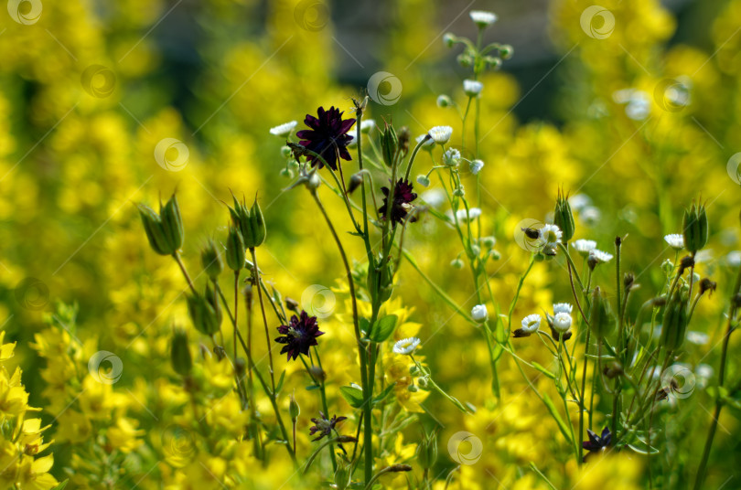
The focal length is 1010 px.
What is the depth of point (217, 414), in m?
0.549
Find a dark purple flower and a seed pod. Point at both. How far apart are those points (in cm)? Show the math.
Dark purple flower: at (327, 136), depth ≈ 52.4 cm
Seed pod: at (172, 224), depth ≈ 49.4 cm
Offset in the image plane ≈ 8.8 cm
Depth offset = 52.4 - 49.4 = 3.0 cm
Straight-line distance = √(offset in the image plane² + depth offset²) = √(8.8² + 3.0²) = 9.3 cm
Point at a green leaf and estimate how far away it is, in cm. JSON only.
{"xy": [557, 417], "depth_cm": 53.8}
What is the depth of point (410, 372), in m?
0.540
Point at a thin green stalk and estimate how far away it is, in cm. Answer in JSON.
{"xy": [359, 343], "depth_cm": 50.5}
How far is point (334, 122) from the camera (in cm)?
52.4
